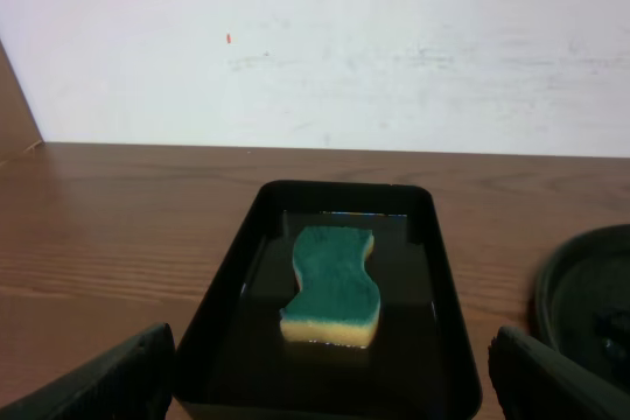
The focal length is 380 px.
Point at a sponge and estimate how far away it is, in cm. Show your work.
Pixel: (329, 315)
Opposite edges: (299, 282), (378, 289)
Size in pixels = √((378 - 299)² + (289 - 282)²) = 79 px
Actual size ≈ 6.3 cm
Depth = focal length · actual size / size in pixels = 380 · 6.3 / 79 = 30.3 cm
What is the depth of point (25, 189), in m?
0.50
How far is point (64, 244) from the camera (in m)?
0.40
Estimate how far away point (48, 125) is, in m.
0.62
